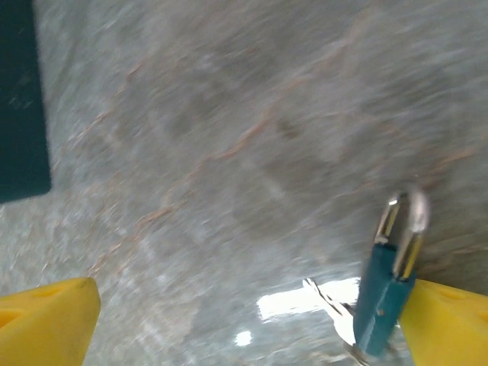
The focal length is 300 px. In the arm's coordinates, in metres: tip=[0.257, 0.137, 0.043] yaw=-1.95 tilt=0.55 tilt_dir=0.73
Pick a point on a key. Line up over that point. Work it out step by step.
Key: at (329, 304)
Where the gripper would land: (280, 257)
Error right in the image ≈ 0.020 m
Error up in the image ≈ -0.015 m
Image right, in the arm's axes = (cos(yaw), sin(yaw)) = (cos(-1.95), sin(-1.95)) = (-0.370, -0.929)
Image up, in the arm's axes = (-sin(yaw), cos(yaw)) = (0.929, -0.370)
Move = error right × image right + error up × image up = 0.020 × (-0.370, -0.929) + (-0.015) × (0.929, -0.370) = (-0.021, -0.013) m
New position = tip + move = (0.257, 0.137) + (-0.021, -0.013) = (0.236, 0.124) m
Length of the move = √((-0.021)² + (-0.013)²) = 0.025 m
Lined up to begin with (within 0.02 m)? 0.025 ≥ 0.02, so no
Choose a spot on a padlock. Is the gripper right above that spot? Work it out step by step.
Padlock: at (381, 298)
Where the gripper would land: (280, 257)
Error right in the image ≈ 0.038 m
Error up in the image ≈ 0.002 m
Image right, in the arm's axes = (cos(yaw), sin(yaw)) = (cos(-1.95), sin(-1.95)) = (-0.370, -0.929)
Image up, in the arm's axes = (-sin(yaw), cos(yaw)) = (0.929, -0.370)
Move = error right × image right + error up × image up = 0.038 × (-0.370, -0.929) + 0.002 × (0.929, -0.370) = (-0.012, -0.036) m
New position = tip + move = (0.257, 0.137) + (-0.012, -0.036) = (0.245, 0.101) m
Length of the move = √((-0.012)² + (-0.036)²) = 0.038 m
Lined up (within 0.02 m)? 0.038 ≥ 0.02, so no
